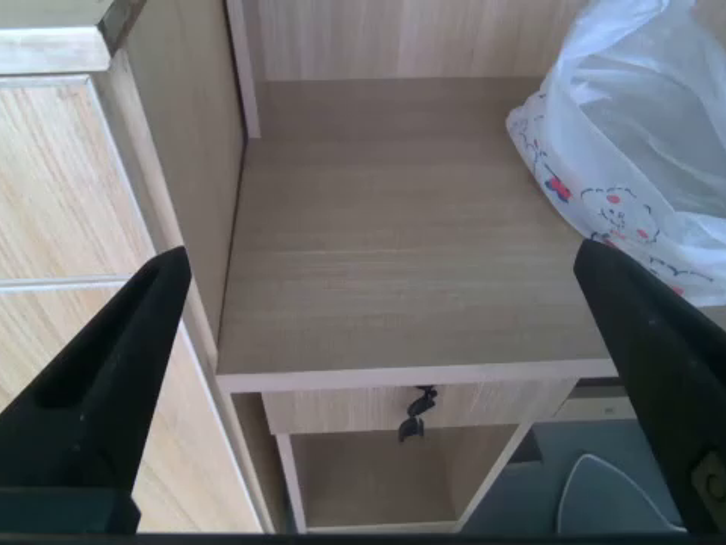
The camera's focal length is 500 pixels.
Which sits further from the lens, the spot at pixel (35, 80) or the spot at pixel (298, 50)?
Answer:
The spot at pixel (298, 50)
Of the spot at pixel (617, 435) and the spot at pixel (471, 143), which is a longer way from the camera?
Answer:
The spot at pixel (617, 435)
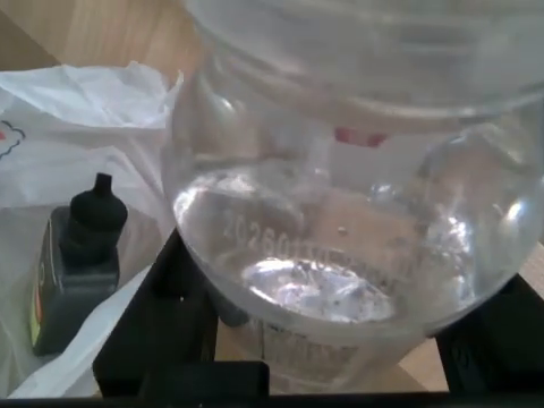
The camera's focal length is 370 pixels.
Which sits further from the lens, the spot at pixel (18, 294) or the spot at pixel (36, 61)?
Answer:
The spot at pixel (36, 61)
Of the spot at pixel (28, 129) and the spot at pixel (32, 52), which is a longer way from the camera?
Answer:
The spot at pixel (32, 52)
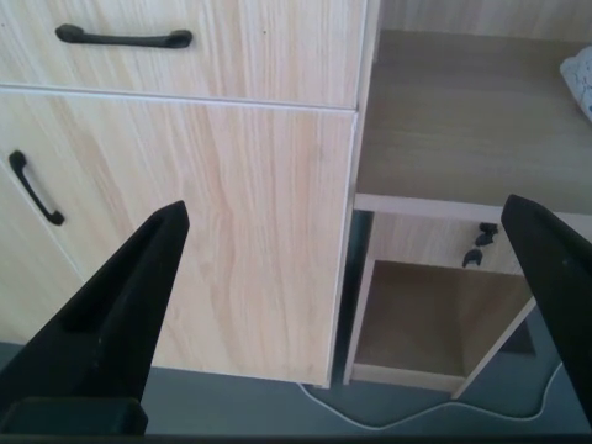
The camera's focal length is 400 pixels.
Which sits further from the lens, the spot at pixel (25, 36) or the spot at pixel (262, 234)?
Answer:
The spot at pixel (262, 234)
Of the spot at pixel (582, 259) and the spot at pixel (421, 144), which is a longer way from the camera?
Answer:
The spot at pixel (421, 144)
